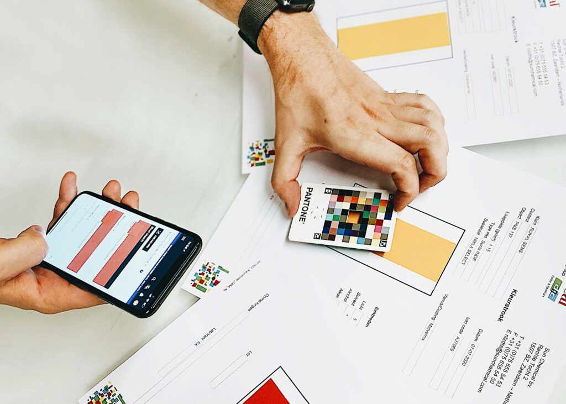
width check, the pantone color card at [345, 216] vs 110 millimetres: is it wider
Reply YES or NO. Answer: NO
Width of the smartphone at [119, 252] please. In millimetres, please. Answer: 78
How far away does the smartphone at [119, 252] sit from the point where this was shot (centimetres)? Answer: 64.6
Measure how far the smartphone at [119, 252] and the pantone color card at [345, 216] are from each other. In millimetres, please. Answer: 191
